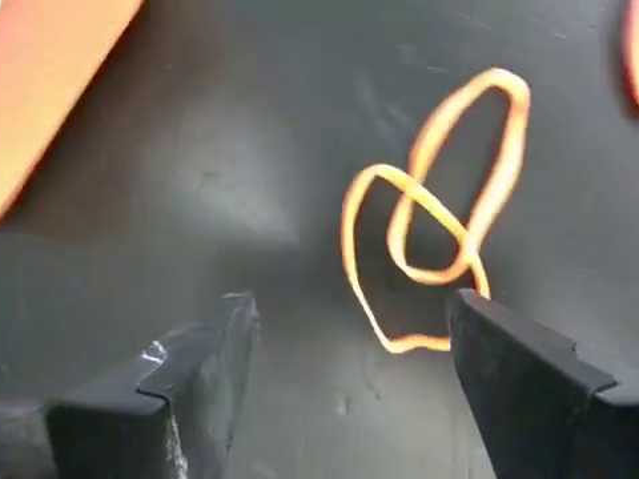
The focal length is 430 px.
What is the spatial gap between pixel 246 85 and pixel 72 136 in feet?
0.255

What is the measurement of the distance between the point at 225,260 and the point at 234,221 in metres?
0.016

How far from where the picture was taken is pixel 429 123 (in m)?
0.163

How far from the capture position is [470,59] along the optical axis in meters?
0.160

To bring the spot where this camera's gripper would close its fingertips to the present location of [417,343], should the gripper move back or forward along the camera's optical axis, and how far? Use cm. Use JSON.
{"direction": "forward", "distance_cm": 5.8}

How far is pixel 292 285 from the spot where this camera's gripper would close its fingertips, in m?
0.066

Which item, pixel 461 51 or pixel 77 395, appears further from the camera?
pixel 461 51

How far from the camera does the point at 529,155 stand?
0.159 metres

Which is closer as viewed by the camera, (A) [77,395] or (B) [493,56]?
(A) [77,395]

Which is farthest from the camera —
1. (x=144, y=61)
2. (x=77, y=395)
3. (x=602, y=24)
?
(x=144, y=61)

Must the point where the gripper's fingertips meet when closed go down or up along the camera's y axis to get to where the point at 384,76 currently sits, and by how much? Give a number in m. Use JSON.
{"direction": "up", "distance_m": 0.081}

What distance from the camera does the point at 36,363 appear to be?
186 millimetres

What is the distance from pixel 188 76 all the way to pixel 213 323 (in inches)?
5.00

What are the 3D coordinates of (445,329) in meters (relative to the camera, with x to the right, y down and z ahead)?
(0.048, 0.035, 0.166)

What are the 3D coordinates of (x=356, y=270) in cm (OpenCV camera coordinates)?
(1.4, 1.2, 16.8)

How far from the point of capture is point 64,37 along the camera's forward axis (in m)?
0.138

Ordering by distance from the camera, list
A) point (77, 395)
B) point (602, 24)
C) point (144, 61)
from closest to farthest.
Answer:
point (77, 395), point (602, 24), point (144, 61)

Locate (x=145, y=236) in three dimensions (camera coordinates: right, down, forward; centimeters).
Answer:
(-7.2, -0.1, 17.8)

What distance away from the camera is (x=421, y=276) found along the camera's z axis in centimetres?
16.6

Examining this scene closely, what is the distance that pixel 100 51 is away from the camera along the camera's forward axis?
0.158 m

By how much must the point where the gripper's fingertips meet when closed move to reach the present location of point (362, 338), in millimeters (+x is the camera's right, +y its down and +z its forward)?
(6, 20, 60)

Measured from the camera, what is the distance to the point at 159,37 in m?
0.174

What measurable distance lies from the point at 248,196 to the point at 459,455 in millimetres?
131

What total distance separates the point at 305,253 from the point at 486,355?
0.096m

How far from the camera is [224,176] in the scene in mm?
173

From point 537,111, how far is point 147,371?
0.157 m

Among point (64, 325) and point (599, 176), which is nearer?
point (599, 176)
